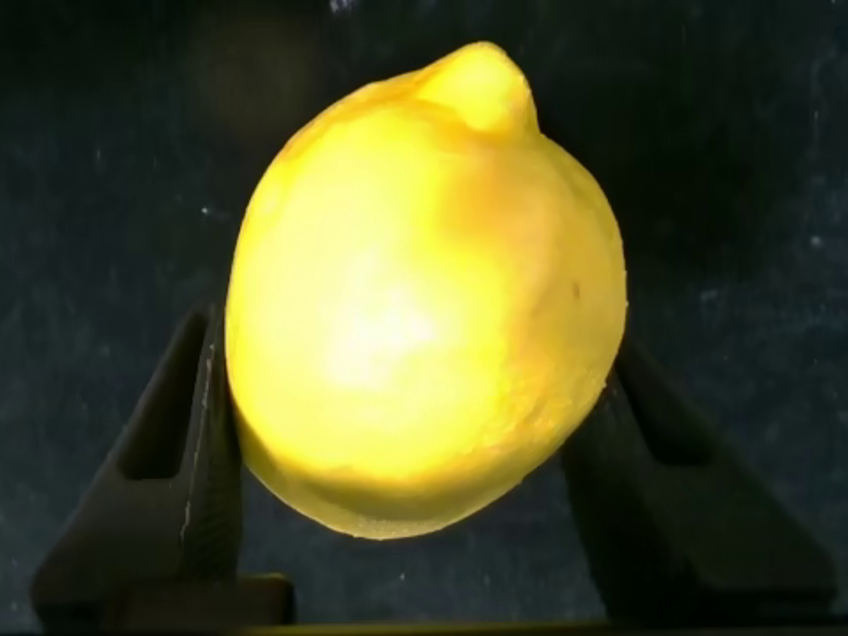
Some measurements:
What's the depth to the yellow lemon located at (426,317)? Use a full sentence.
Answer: The yellow lemon located at (426,317) has a depth from the camera of 7.0 centimetres.
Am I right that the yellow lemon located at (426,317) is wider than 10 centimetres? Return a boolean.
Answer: False
